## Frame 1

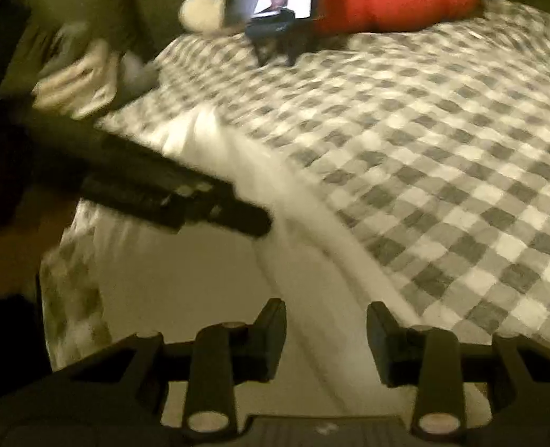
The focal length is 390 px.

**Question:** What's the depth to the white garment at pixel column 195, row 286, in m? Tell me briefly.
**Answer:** 0.223 m.

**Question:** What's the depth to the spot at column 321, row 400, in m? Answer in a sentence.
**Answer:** It's about 0.158 m away.

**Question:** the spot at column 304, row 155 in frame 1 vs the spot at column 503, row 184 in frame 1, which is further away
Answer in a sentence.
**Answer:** The more distant is the spot at column 304, row 155 in frame 1.

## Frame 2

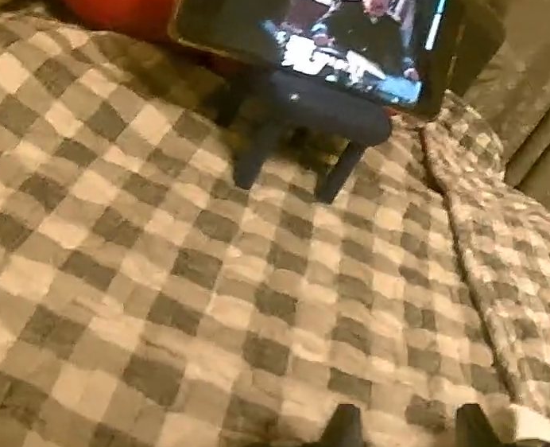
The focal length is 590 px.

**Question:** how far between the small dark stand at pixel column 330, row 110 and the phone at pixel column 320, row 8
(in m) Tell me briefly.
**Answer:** About 0.051 m, straight-line.

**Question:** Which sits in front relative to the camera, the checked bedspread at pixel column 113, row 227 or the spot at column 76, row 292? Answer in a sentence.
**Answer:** It looks like the spot at column 76, row 292 is nearer.

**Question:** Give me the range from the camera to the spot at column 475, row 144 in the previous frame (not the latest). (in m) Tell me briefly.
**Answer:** Maybe 0.260 m.

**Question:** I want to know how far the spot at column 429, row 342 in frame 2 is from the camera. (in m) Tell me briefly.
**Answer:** Looks like 0.258 m.

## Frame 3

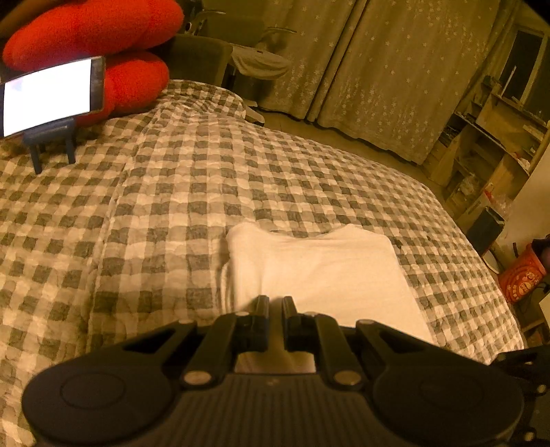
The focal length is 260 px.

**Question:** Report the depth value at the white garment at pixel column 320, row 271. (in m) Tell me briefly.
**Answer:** 0.196 m or so.

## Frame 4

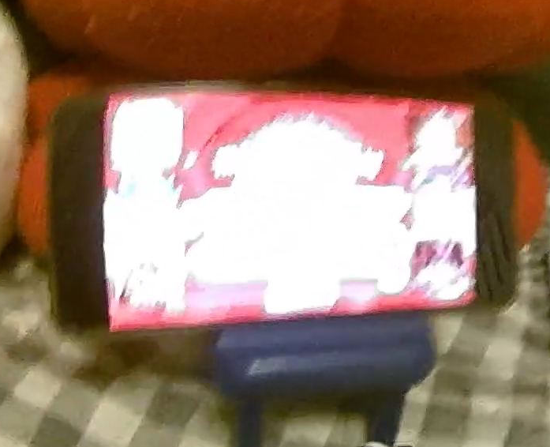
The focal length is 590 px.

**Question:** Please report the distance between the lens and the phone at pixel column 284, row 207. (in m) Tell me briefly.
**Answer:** About 0.191 m from the camera.

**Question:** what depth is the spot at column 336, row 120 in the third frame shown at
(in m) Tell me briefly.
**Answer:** 1.785 m, roughly.

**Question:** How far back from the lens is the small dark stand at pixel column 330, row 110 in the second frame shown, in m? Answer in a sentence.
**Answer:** I'd estimate 0.280 m.

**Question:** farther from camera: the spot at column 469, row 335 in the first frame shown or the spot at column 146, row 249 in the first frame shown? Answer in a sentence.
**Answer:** The spot at column 146, row 249 in the first frame shown is more distant.

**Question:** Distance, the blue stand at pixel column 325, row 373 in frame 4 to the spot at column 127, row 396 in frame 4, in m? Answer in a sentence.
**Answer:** They're about 0.087 m apart.

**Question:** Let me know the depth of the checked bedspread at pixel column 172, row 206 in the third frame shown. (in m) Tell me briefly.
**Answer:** About 0.225 m from the camera.

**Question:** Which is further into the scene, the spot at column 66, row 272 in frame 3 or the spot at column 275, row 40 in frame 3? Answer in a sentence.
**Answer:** That's the spot at column 275, row 40 in frame 3.

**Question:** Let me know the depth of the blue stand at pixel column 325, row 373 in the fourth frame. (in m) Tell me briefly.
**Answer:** Close to 0.178 m.

